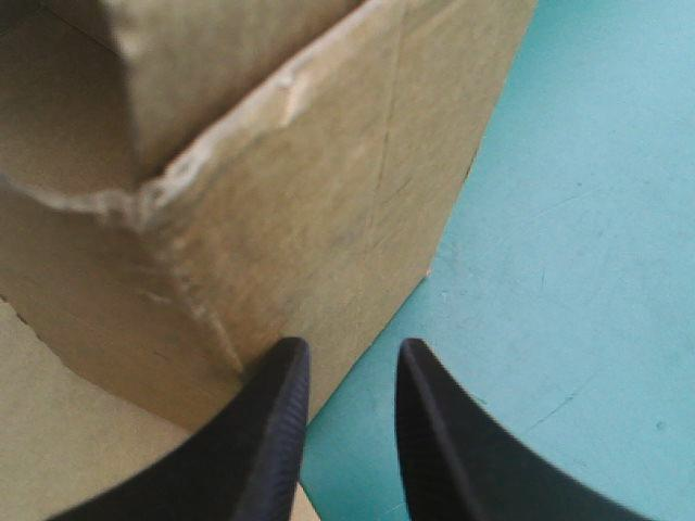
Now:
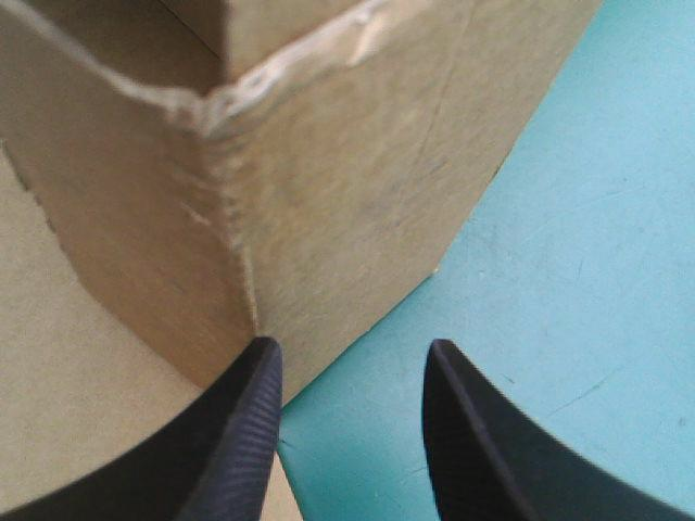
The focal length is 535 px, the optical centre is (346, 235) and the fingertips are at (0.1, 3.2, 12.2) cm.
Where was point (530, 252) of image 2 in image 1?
[491, 266]
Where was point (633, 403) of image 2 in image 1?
[608, 412]
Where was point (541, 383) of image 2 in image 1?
[513, 401]
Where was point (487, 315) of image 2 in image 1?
[453, 336]
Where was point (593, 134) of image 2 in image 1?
[543, 141]
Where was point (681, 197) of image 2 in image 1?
[637, 196]
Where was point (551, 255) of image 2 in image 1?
[512, 267]
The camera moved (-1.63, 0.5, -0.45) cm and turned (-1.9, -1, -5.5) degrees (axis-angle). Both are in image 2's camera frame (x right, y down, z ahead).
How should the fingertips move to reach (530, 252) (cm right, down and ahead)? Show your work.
In image 1: (491, 266)
Lens distortion: small
Without the rotation = (491, 266) rotated by (1.9, 1, 5.5) degrees = (498, 263)
Shift in x = 498 - 530 = -32 px
Pixels from centre = 498 - 346 = 152 px
Depth = (focal length * move right - pixels from centre * move ahead) / shift = (535 * (-1.63) - 152 * (-0.45)) / (-32) = (-872.05 - (-68.4)) / (-32) = -803.65 / (-32) = 25.1 cm
Right of the camera = (x - centre x) * depth / focal length = (530 - 346) * 25.1 / 535 = 8.6 cm
Down from the camera = (y - centre y) * depth / focal length = (252 - 235) * 25.1 / 535 = 0.8 cm
Offset = (right, down, depth) - fingertips = (8.6, 0.8, 25.1) - (0.1, 3.2, 12.2) = (8.5, -2.4, 12.9) cm
Is that point where the fingertips would close? no
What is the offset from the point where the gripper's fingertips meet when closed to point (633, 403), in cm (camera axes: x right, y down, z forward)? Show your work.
In image 1: (608, 412)
Lens distortion: small
Without the rotation = (608, 412) rotated by (1.9, 1, 5.5) degrees = (599, 418)
Shift in x = 599 - 633 = -34 px
Pixels from centre = 599 - 346 = 253 px
Depth = (focal length * move right - pixels from centre * move ahead) / shift = (535 * (-1.63) - 253 * (-0.45)) / (-34) = (-872.05 - (-113.85)) / (-34) = -758.2 / (-34) = 22.3 cm
Right of the camera ≈ 11.8 cm
Down from the camera ≈ 6.9 cm
Offset = (right, down, depth) - fingertips = (11.8, 6.9, 22.3) - (0.1, 3.2, 12.2) = (11.7, 3.7, 10.1) cm
Is that point where the fingertips would close? no
